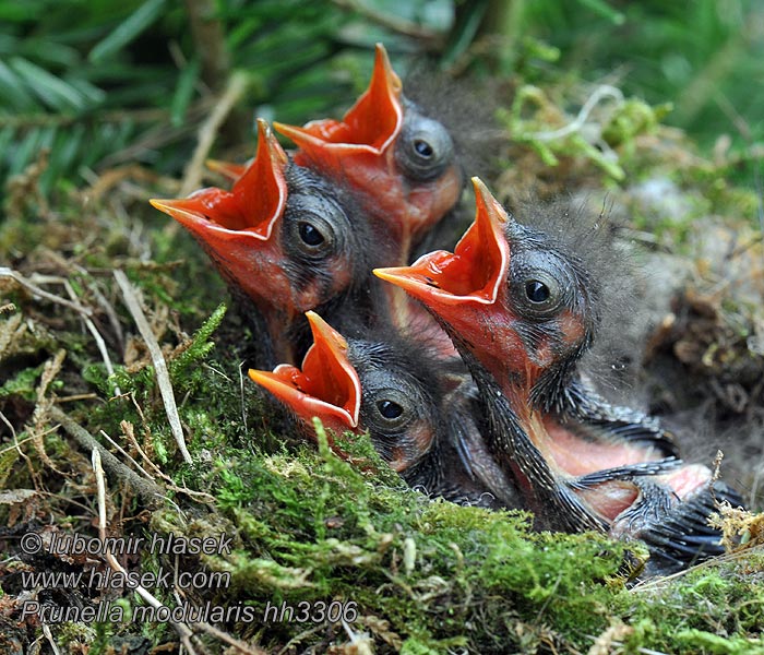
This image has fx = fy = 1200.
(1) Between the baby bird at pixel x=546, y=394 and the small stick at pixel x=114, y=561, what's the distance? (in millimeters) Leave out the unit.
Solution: 52
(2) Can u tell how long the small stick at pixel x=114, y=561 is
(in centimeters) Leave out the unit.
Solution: 2.2
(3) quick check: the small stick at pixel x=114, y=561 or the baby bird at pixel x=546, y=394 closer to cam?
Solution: small stick
